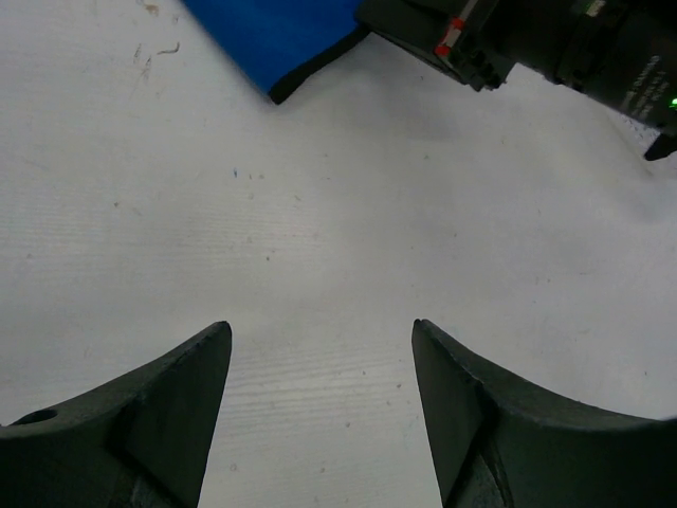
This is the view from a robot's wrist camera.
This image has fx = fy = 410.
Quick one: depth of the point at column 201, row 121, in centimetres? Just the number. 28
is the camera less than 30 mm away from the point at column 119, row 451 no
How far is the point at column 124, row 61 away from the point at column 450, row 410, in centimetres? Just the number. 28
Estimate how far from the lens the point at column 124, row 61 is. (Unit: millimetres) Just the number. 262
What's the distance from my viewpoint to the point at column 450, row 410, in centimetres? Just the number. 10
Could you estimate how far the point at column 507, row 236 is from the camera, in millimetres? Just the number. 376
